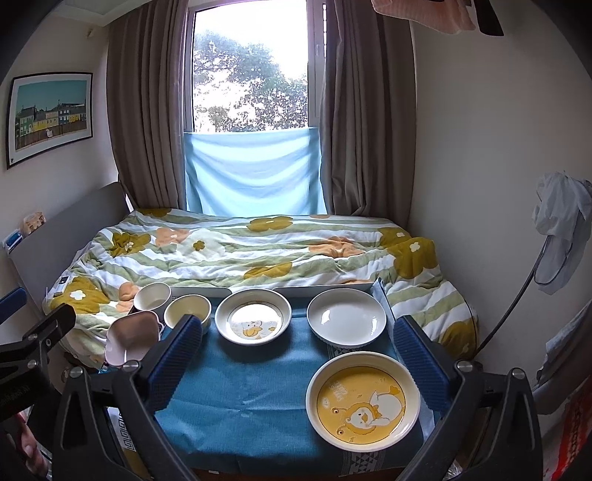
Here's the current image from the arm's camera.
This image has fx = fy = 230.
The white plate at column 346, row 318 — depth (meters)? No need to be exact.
0.53 m

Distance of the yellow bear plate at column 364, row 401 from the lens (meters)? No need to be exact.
0.33 m

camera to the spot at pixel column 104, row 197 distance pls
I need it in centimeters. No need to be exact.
114 cm

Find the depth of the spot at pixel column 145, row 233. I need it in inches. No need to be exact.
48 in

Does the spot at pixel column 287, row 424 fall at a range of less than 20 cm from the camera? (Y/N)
N

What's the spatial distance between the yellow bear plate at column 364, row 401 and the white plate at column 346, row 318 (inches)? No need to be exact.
9 in

